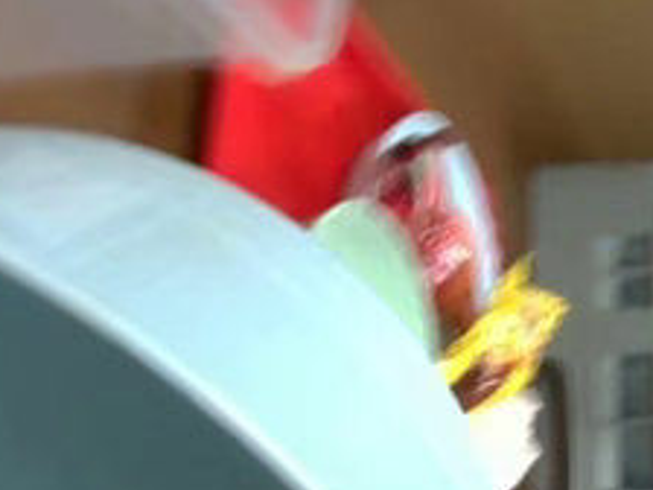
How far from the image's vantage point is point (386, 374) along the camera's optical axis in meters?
0.091

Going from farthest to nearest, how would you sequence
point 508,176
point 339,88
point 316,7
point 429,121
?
point 508,176, point 339,88, point 429,121, point 316,7

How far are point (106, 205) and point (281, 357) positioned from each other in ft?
0.064

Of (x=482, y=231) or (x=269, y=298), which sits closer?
(x=269, y=298)

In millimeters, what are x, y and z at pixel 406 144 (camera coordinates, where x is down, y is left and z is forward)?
(-43, -35, 408)

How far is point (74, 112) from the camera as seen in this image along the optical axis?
0.295 metres

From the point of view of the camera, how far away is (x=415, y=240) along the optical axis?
410 millimetres

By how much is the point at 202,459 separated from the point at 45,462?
2.4 cm

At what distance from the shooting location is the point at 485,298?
464 millimetres

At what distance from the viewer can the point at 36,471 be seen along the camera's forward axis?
14.1cm

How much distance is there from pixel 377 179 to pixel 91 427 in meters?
0.283

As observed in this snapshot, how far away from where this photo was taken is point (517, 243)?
2.250 feet

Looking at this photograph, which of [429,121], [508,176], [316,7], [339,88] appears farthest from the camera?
[508,176]

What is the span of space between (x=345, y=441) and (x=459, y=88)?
54.4 centimetres

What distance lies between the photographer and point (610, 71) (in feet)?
2.581

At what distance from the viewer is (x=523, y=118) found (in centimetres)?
73.0

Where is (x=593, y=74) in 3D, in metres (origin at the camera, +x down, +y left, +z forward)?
(-0.147, -0.228, 0.794)

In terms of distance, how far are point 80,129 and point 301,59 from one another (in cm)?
11.3

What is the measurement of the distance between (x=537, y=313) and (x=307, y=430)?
1.206ft

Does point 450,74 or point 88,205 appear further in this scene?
point 450,74

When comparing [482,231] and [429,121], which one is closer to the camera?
[429,121]

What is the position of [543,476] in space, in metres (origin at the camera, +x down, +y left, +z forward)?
(0.169, -0.157, 0.667)

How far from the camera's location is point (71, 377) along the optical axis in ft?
0.435
